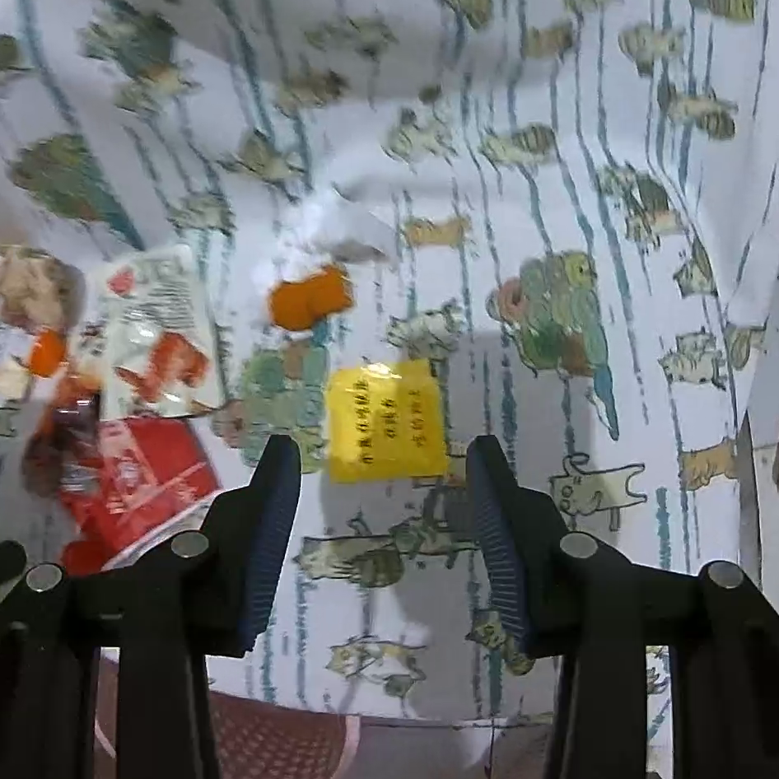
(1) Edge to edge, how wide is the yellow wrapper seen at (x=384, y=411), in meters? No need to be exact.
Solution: 0.06 meters
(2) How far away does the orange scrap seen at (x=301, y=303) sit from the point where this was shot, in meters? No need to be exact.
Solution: 0.27 meters
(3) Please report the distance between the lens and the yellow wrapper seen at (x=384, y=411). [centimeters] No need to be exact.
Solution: 26 centimeters
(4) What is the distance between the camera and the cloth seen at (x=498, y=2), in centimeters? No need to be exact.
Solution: 22 centimeters
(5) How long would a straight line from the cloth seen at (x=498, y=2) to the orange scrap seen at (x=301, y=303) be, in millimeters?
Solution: 193 millimeters
